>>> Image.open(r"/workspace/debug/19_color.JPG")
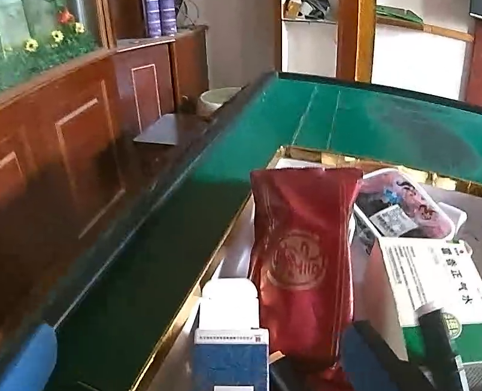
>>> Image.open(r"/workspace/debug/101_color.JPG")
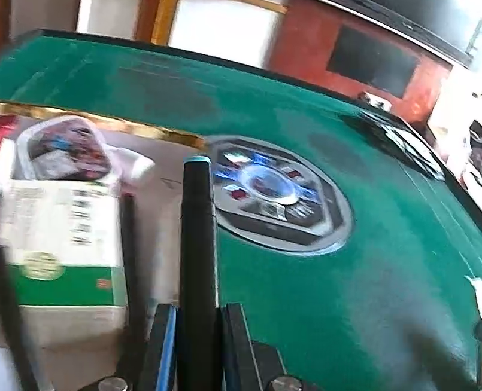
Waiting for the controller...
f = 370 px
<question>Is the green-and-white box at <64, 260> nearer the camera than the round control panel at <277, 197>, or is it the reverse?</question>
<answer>The green-and-white box.</answer>
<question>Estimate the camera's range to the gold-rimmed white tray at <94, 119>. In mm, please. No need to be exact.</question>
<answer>About 310 millimetres.</answer>
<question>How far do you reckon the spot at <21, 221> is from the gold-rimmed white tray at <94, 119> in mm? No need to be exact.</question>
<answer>About 153 millimetres.</answer>
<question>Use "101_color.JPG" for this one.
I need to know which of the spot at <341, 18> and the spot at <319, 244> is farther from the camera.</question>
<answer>The spot at <341, 18>.</answer>
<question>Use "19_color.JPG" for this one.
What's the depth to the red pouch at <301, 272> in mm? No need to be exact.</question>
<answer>About 211 millimetres.</answer>
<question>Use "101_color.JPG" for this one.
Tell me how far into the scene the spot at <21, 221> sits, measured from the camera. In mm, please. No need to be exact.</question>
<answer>About 182 millimetres.</answer>
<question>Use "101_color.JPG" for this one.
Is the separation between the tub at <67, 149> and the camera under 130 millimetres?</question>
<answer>No.</answer>
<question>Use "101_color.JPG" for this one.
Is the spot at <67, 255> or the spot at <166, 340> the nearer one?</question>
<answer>The spot at <166, 340>.</answer>
